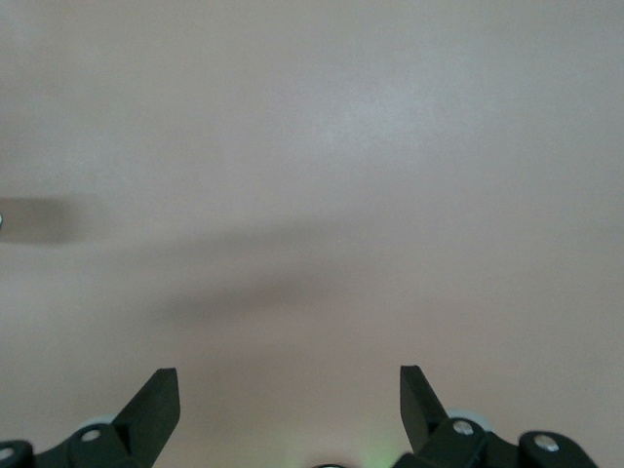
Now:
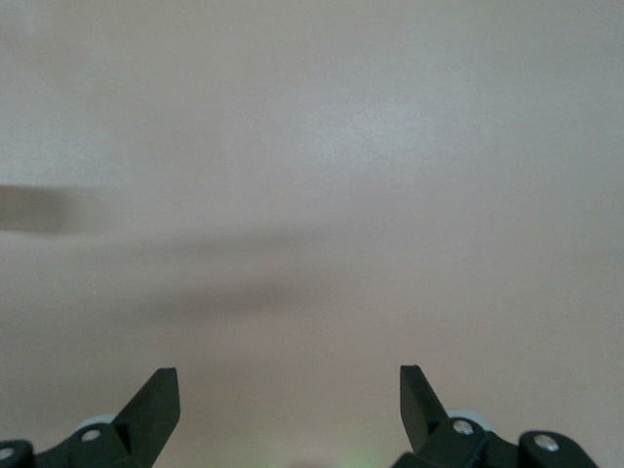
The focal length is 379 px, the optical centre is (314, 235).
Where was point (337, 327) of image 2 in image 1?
[348, 318]
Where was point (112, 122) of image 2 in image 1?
[107, 125]
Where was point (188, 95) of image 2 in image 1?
[181, 92]
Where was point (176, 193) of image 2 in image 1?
[176, 193]
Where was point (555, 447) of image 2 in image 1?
on the gripper
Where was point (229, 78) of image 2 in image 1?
[221, 72]
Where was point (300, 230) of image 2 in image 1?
[304, 222]
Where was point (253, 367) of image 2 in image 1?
[266, 363]
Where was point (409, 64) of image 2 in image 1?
[405, 43]
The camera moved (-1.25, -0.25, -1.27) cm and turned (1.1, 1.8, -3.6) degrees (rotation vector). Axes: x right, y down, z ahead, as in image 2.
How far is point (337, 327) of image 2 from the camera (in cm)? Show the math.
Same point in image 1: (348, 318)
Lens distortion: small
Corrected for the turn = (348, 318) rotated by (-1.1, -1.8, 3.6) degrees = (331, 327)
Parallax in x = 331 − 337 = -6 px, too small to triangulate
Estimated depth ≈ 65.5 cm
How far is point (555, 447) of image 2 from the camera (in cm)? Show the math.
Same point in image 1: it moves with the camera, so can't triangulate
Estimated depth ≈ 9.3 cm
